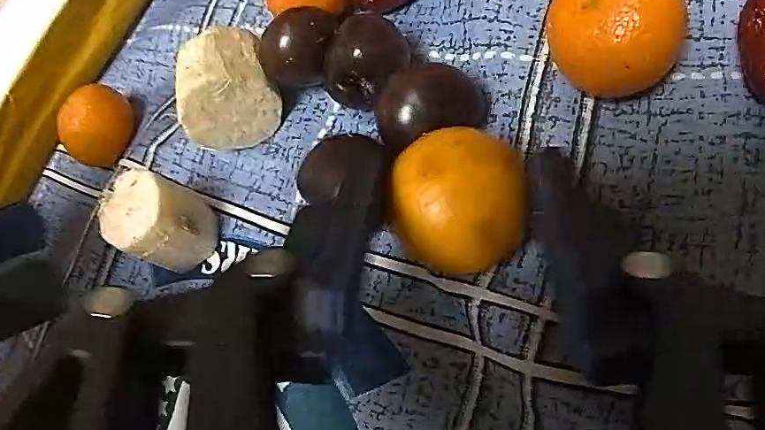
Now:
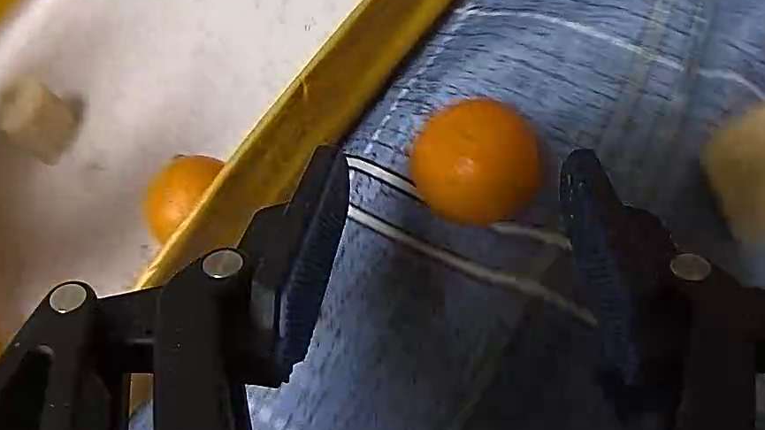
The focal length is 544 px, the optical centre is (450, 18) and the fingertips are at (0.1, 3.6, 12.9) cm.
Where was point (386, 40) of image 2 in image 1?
[61, 71]
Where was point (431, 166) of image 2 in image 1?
[63, 128]
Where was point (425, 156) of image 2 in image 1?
[63, 124]
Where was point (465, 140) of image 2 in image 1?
[72, 108]
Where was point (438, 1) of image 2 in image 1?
[106, 38]
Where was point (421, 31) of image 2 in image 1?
[103, 58]
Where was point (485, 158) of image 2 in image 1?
[87, 118]
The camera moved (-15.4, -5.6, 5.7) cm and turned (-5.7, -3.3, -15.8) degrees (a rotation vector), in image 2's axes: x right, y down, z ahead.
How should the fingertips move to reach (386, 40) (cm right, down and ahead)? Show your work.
In image 1: (61, 71)
Lens distortion: too large to triangulate
Estimated depth ≈ 16.9 cm
Right of the camera = (x − centre x) × depth / focal length = (386 − 450) × 16.9 / 544 = -2.0 cm
Down from the camera = (y − centre y) × depth / focal length = (40 − 18) × 16.9 / 544 = 0.7 cm
Offset = (right, down, depth) − fingertips = (-2.0, 0.7, 16.9) − (0.1, 3.6, 12.9) = (-2.1, -2.9, 4.0) cm
Between the fingers? no
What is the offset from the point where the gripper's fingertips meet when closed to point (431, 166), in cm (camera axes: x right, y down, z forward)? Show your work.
In image 1: (63, 128)
Lens distortion: too large to triangulate
Estimated depth ≈ 14.0 cm
Right of the camera = (x − centre x) × depth / focal length = (431 − 450) × 14.0 / 544 = -0.5 cm
Down from the camera = (y − centre y) × depth / focal length = (166 − 18) × 14.0 / 544 = 3.8 cm
Offset = (right, down, depth) − fingertips = (-0.5, 3.8, 14.0) − (0.1, 3.6, 12.9) = (-0.6, 0.2, 1.1) cm
Between the fingers? maybe
